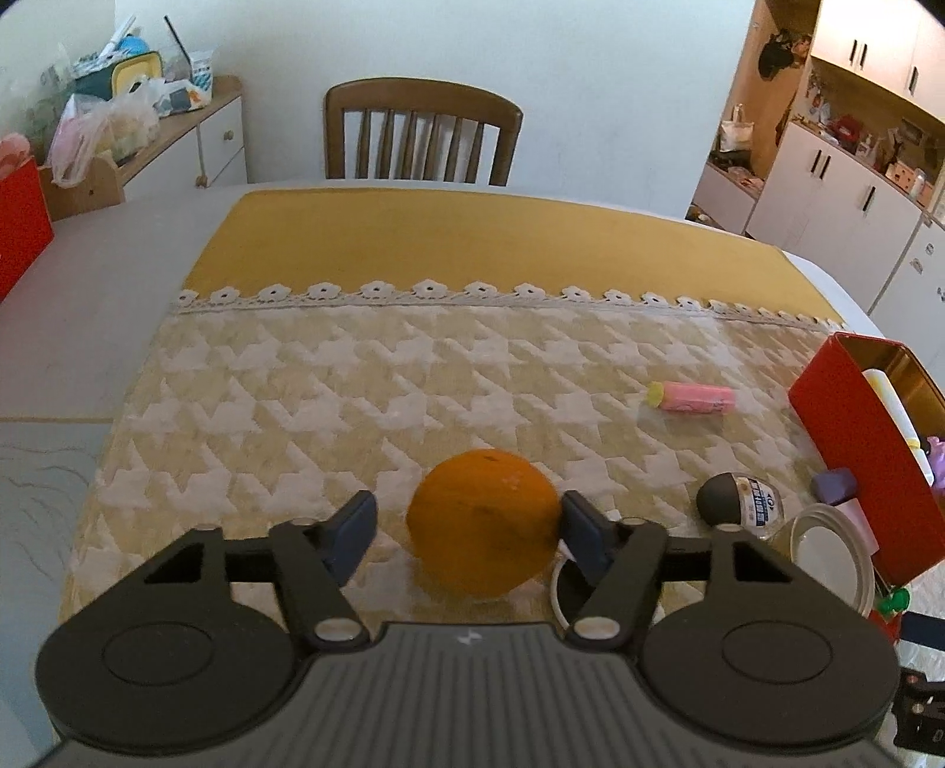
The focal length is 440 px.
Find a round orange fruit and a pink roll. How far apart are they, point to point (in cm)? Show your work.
Round orange fruit: at (484, 518), depth ≈ 13.2 cm
Pink roll: at (671, 396), depth ≈ 23.8 cm
Difference in the image plane ≈ 11.8 cm
Depth difference = 23.8 − 13.2 = 10.6 cm
Distance = √(difference in the image plane² + depth difference²) = √(11.8² + 10.6²) = 15.9 cm
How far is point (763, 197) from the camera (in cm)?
199.8
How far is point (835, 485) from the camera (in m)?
0.209
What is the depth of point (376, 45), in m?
0.750
